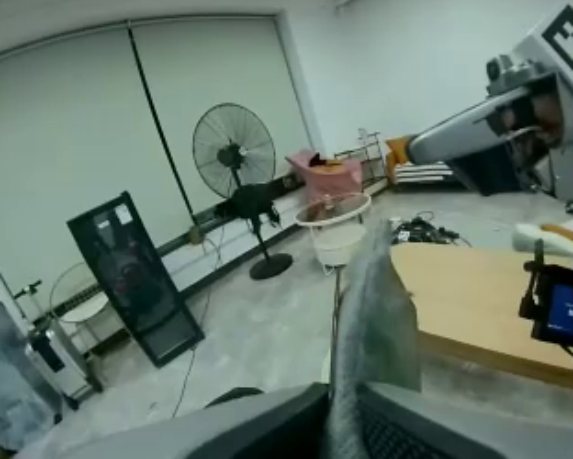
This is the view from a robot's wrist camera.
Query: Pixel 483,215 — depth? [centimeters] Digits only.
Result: 215.6
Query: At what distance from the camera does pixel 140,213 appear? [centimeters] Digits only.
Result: 254.8
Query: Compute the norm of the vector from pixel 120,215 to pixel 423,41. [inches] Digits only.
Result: 149.6
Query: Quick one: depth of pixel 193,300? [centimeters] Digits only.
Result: 249.7
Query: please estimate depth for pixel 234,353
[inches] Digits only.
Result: 63.4
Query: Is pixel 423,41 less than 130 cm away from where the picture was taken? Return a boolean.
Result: false
